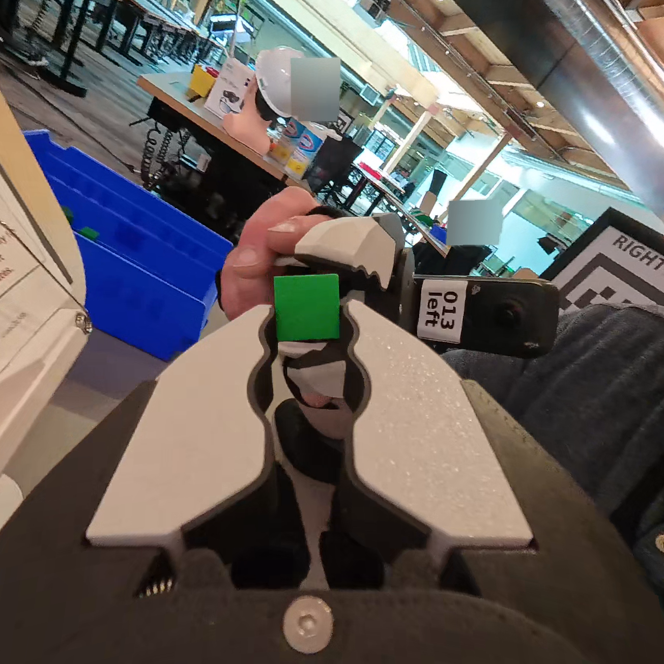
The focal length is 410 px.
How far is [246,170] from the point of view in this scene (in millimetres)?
1722

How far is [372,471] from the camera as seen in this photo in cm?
7.2

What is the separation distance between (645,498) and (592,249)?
602 millimetres

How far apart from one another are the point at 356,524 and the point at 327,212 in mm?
157

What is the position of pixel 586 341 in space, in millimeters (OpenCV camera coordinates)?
(240, 9, 405)

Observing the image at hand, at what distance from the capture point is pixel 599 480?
0.342 metres

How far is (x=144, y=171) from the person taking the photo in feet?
7.236

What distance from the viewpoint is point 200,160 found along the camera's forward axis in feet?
12.607

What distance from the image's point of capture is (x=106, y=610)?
0.167 ft

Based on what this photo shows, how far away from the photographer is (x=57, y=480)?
6.7cm

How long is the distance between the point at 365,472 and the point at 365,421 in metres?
0.013

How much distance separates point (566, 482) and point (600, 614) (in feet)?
0.071

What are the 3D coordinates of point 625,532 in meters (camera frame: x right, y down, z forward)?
(0.218, 0.149, 0.316)

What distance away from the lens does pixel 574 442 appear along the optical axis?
36.4 centimetres

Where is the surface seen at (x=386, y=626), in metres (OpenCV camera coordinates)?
(0.006, 0.035, 0.048)

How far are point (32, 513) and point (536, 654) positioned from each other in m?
0.073

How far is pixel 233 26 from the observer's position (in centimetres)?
283.6
